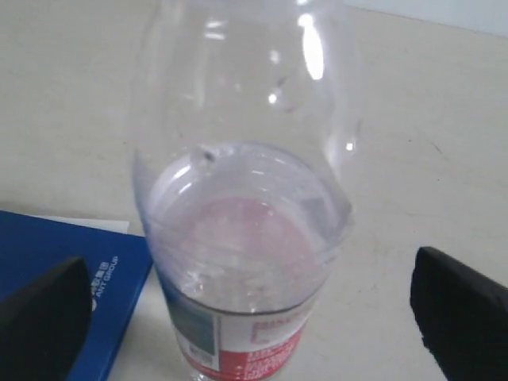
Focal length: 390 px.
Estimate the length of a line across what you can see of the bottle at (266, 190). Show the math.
True size ≈ 15.4 cm
Edge pixels: (135, 190), (341, 190)
Size in pixels = 341 - 135 = 206 px
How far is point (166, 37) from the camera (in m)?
0.422
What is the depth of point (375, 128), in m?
0.349
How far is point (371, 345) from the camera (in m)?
0.225
